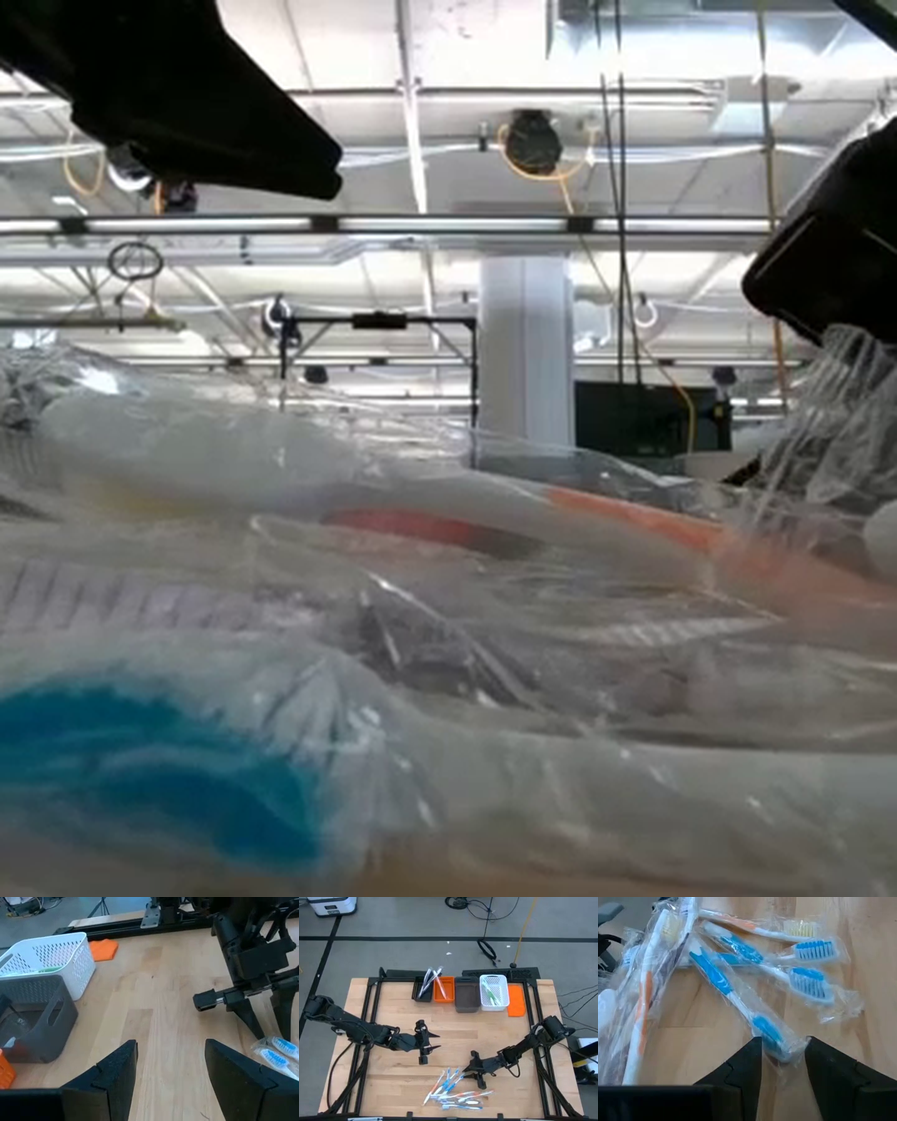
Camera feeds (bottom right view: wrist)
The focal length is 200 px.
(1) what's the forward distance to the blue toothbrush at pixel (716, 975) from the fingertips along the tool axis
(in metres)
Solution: approx. 0.050 metres
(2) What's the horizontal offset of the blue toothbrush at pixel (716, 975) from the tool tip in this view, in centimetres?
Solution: 4.5 centimetres left
